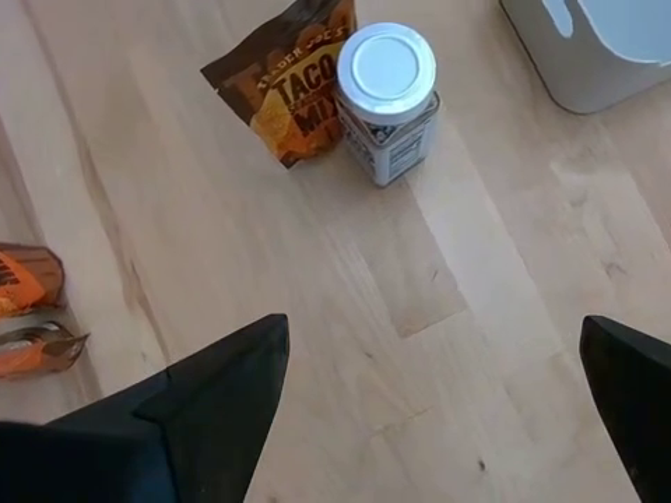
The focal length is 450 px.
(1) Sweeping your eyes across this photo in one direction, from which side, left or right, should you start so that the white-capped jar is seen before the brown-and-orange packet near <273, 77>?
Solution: Right
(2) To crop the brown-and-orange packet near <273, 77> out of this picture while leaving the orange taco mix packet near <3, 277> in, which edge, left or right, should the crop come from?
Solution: Right
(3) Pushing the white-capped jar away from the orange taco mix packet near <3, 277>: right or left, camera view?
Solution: Right
